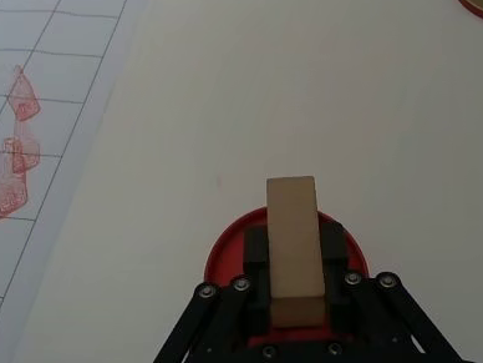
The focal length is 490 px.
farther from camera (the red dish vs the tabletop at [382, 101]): tabletop
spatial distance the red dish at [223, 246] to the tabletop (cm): 11
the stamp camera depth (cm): 17
